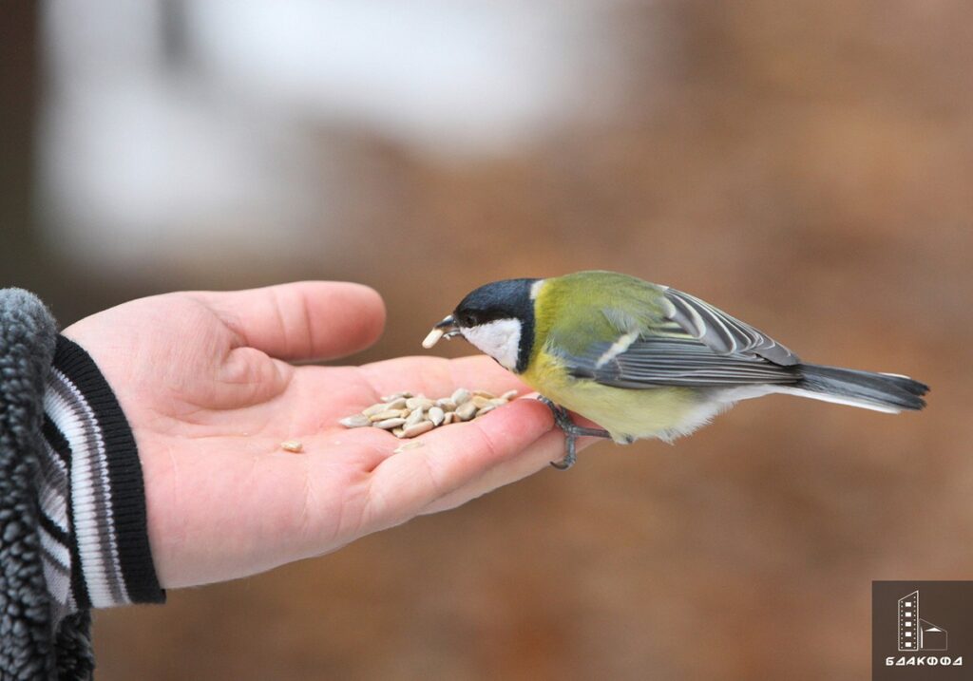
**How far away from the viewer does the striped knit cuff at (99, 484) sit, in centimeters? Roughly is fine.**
around 33 cm

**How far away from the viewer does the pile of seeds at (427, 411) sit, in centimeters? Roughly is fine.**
around 41 cm

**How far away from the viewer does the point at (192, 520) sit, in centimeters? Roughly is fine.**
around 33 cm

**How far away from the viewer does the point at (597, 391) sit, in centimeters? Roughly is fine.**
around 39 cm

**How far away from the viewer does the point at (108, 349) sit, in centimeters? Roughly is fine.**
around 38 cm

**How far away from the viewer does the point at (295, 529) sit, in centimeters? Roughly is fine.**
around 34 cm

